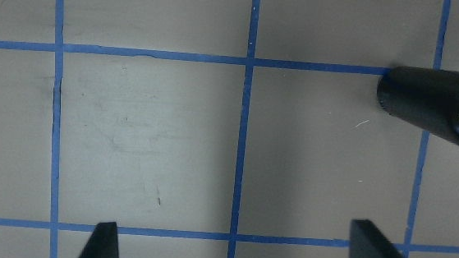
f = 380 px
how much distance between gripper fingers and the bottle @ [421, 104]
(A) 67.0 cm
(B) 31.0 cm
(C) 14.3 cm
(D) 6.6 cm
B

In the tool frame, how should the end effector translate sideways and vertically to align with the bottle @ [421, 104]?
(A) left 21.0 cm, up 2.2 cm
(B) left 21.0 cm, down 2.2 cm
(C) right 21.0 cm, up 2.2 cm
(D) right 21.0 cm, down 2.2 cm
C

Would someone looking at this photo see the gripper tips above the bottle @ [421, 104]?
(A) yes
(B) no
B

